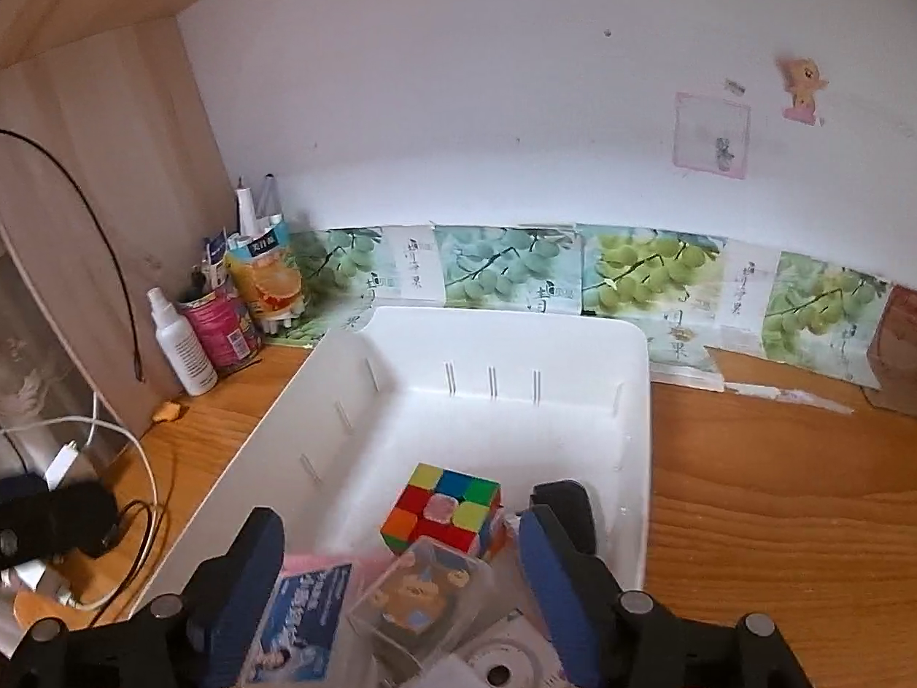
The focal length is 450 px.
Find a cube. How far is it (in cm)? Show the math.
Location: (446, 505)
Opposite edges: (393, 508), (498, 511)
Apparent size = sqrt((498 - 393)^2 + (511 - 508)^2) = 105 px
Real size: about 6.2 cm
Depth = focal length * real size / apparent size = 450 * 6.2 / 105 = 26.6 cm
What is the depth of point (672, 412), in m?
0.332
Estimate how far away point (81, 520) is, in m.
0.089
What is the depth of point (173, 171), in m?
0.432
